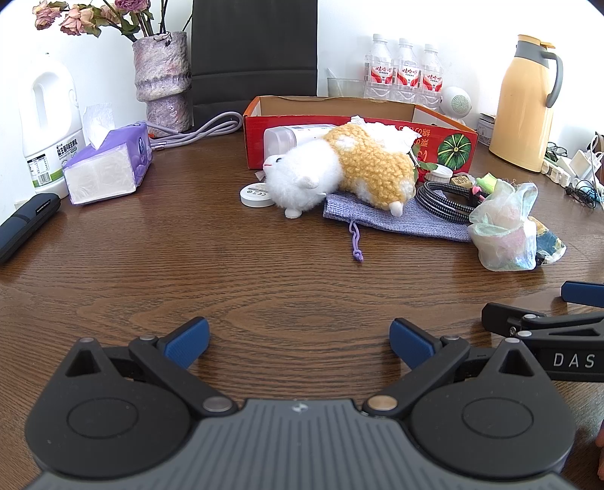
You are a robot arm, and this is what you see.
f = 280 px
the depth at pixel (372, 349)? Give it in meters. 0.146
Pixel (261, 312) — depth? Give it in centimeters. 16.8
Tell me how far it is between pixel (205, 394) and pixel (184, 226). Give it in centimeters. 20.8
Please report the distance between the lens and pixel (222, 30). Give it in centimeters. 40.2
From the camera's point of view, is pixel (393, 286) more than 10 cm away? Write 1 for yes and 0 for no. 1
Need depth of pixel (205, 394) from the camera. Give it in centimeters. 6.2
